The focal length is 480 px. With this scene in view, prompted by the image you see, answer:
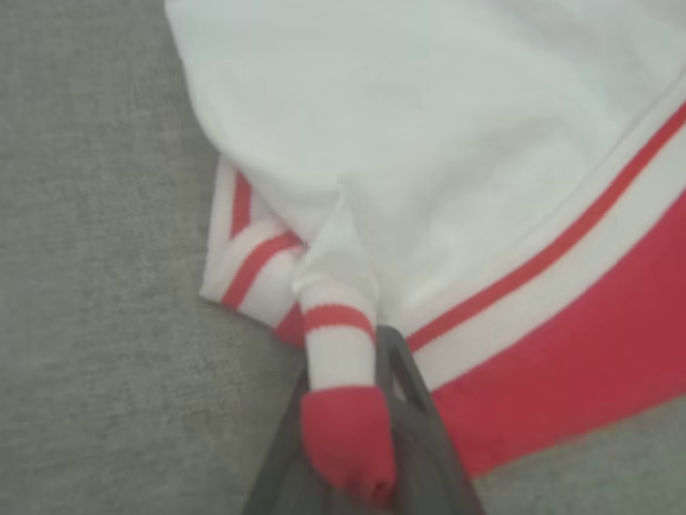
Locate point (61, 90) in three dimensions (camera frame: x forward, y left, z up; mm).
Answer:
(112, 64, 38)

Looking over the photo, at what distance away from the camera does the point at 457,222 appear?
0.10 metres

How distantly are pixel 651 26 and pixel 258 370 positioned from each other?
12.9 cm

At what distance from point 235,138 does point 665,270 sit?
9.7 centimetres

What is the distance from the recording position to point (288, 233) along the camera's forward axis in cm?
9.7

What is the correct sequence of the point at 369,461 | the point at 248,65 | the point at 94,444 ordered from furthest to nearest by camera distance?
the point at 248,65
the point at 94,444
the point at 369,461

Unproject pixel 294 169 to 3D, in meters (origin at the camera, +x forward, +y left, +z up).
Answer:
(0.098, 0.010, 0.017)

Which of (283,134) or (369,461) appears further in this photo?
(283,134)

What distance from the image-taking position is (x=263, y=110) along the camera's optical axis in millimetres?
104

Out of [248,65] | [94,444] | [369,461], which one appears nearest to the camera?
[369,461]

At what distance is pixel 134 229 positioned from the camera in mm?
101

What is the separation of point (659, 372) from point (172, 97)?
0.12 metres

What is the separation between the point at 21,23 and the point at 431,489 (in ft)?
0.45

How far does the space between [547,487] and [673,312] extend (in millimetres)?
48

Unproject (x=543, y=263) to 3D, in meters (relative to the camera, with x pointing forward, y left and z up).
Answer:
(0.100, -0.042, -0.001)

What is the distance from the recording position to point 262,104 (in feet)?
0.34

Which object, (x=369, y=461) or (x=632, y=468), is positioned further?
(x=632, y=468)

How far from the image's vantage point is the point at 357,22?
11.8cm

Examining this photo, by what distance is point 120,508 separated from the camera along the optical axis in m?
0.09

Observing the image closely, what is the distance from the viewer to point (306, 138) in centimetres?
10.2

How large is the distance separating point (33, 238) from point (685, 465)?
144 mm

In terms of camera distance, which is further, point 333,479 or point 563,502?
point 563,502

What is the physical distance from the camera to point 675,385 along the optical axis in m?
0.10
